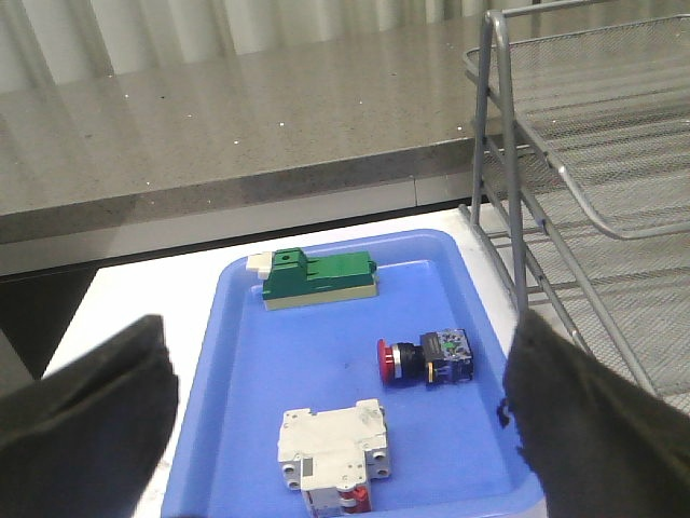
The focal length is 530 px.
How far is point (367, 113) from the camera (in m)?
0.744
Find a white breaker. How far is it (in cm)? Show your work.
Location: (334, 450)
Endpoints: (281, 467), (387, 452)
Apparent size = √((387 − 281)² + (467 − 452)²) = 107 px
Actual size ≈ 7.3 cm
Distance from the camera = focal length × actual size ÷ apparent size = 530 × 7.3 ÷ 107 = 36.2 cm
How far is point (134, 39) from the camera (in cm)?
117.2
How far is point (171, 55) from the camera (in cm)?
120.1
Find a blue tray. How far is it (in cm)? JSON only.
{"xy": [266, 362], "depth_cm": 49.6}
